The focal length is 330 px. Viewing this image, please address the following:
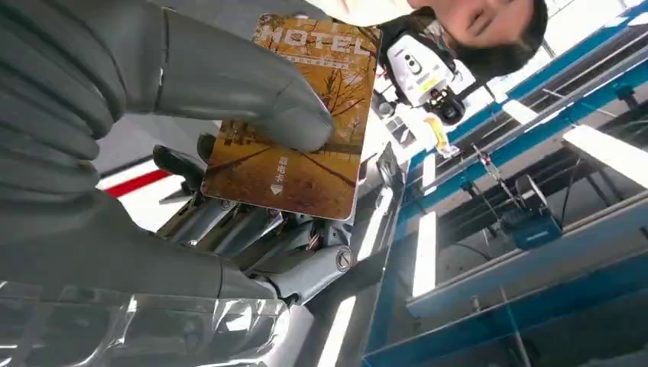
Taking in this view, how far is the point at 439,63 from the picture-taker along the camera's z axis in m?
1.87

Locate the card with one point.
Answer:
[348, 111]

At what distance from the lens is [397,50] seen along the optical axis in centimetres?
190.2

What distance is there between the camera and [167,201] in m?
1.32

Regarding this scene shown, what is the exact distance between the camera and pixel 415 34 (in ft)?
6.08

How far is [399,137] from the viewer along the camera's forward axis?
221.70 inches
